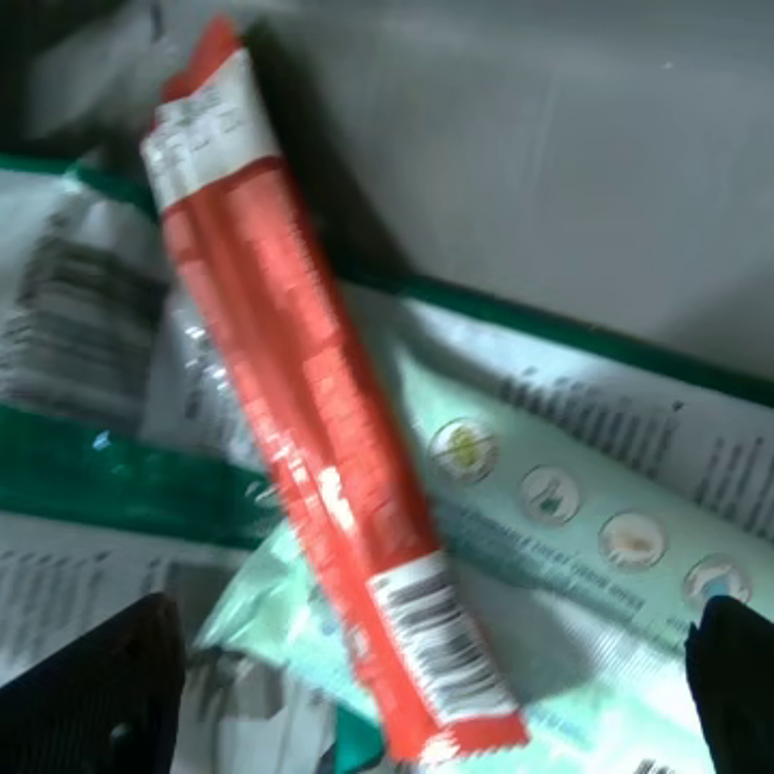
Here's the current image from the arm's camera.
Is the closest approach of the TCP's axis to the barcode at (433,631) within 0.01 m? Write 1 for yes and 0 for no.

0

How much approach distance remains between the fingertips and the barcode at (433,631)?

0.026 m

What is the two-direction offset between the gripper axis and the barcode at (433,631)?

right 0.001 m, then down 0.026 m

